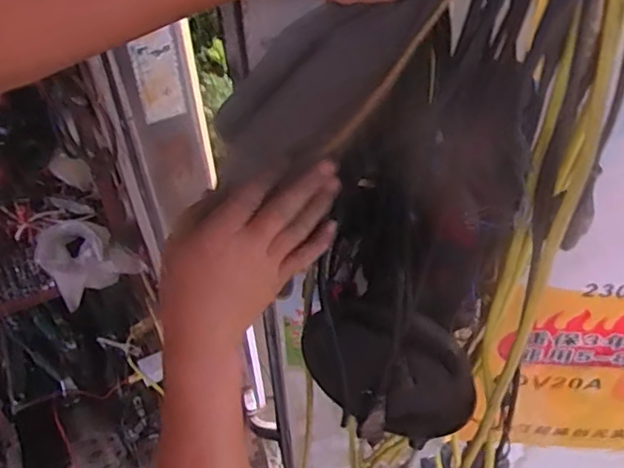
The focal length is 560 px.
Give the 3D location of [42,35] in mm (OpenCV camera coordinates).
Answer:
(-144, -107, 302)

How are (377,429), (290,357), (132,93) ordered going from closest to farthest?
(377,429)
(132,93)
(290,357)

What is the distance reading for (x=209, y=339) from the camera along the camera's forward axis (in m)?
0.393

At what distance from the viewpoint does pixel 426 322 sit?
44.5cm

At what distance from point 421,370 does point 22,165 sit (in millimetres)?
876

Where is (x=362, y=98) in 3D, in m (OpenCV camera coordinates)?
(0.033, -0.087, 0.361)

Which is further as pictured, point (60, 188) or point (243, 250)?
point (60, 188)

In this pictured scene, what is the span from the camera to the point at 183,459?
0.375 meters

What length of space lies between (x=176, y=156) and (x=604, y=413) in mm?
636

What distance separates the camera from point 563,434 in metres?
0.769

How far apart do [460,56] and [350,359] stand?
0.280 m

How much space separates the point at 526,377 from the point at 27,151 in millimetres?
909

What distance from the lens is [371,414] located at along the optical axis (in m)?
0.513

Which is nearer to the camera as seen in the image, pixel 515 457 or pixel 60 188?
pixel 515 457

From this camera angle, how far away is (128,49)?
0.590 m

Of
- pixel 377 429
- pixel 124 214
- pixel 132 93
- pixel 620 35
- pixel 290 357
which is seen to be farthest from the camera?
pixel 124 214

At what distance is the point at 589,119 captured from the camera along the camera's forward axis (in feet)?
1.009

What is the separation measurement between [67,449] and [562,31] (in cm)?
113.1

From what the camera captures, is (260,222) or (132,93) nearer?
(260,222)

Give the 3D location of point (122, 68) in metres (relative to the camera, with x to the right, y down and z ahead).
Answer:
(-0.203, -0.177, 0.605)

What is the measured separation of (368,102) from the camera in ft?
1.187

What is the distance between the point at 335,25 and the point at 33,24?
167 millimetres

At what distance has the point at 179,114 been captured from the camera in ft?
2.188
